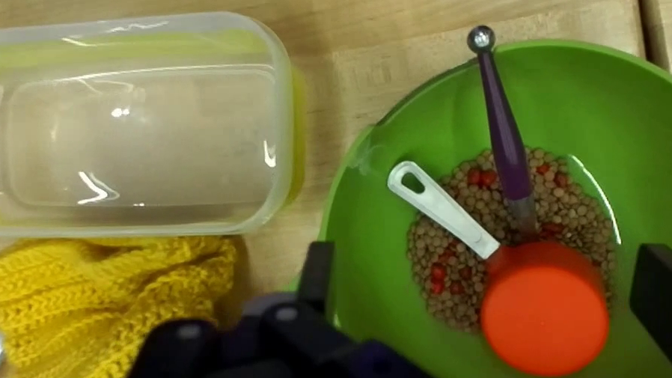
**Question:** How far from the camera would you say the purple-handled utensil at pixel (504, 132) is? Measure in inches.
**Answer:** The camera is 9.5 in from the purple-handled utensil at pixel (504, 132).

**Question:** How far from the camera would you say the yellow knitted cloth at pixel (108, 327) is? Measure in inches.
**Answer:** The camera is 12.9 in from the yellow knitted cloth at pixel (108, 327).

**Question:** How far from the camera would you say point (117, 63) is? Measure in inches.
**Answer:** The camera is 14.7 in from point (117, 63).

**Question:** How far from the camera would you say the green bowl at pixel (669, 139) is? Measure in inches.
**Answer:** The camera is 9.6 in from the green bowl at pixel (669, 139).

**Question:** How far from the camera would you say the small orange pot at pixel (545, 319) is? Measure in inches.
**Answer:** The camera is 9.5 in from the small orange pot at pixel (545, 319).

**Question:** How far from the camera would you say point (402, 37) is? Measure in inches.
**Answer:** The camera is 13.1 in from point (402, 37).

